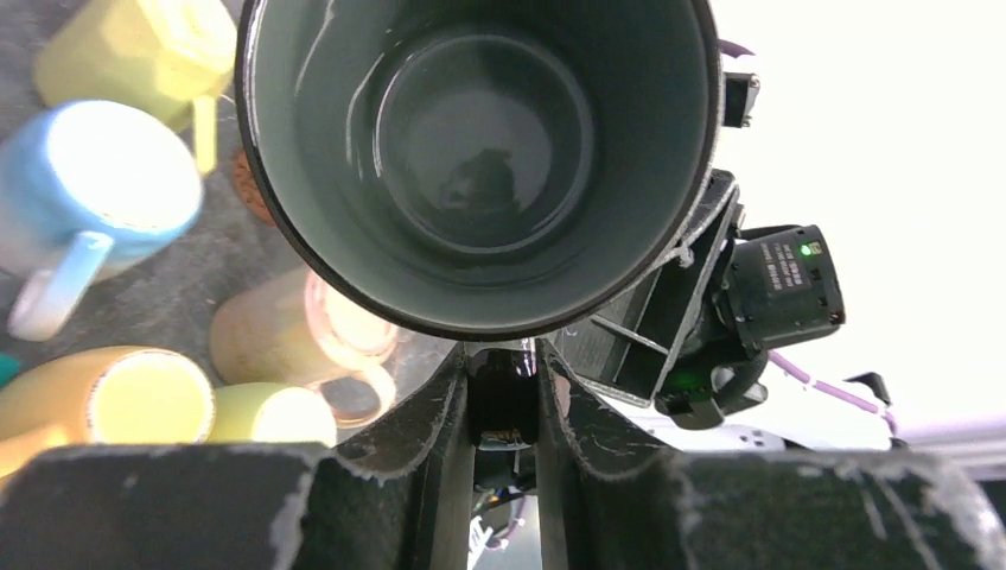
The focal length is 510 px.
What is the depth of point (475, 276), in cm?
12.8
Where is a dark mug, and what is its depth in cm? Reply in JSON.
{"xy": [479, 133], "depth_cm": 13.8}
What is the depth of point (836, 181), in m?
0.64
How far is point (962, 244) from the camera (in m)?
0.62
